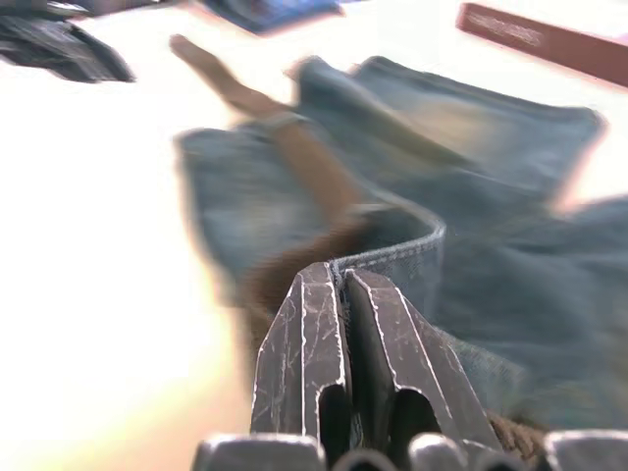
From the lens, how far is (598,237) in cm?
24.2

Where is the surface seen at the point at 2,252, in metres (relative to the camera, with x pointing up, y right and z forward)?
(-0.015, -0.228, 0.277)

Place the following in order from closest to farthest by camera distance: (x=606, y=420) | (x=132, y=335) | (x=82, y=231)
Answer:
(x=606, y=420) → (x=132, y=335) → (x=82, y=231)

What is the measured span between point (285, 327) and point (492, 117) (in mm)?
355

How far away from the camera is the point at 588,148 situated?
1.033 ft

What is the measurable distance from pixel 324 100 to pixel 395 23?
0.916 ft

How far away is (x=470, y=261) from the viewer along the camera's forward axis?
0.24m

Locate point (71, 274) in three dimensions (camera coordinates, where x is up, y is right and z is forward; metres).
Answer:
(-0.029, -0.167, 0.260)

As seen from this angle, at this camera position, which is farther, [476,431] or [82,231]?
[82,231]

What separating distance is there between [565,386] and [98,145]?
409 mm

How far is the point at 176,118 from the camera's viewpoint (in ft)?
1.30

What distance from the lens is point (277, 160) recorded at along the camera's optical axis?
0.31 metres

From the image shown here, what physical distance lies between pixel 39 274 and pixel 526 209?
13.23 inches

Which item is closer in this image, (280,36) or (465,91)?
(465,91)

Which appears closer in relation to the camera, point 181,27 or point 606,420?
point 606,420

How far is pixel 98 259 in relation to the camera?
10.55 inches

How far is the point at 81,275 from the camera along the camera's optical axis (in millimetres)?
259

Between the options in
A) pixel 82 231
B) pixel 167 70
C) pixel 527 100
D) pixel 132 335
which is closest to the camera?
pixel 132 335

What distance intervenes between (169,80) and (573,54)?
1.514ft

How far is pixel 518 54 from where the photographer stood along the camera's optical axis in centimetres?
46.1

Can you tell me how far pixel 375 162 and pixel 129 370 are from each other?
0.23 meters

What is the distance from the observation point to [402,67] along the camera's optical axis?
0.44 meters

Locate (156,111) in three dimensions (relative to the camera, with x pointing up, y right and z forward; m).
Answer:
(0.129, -0.170, 0.409)
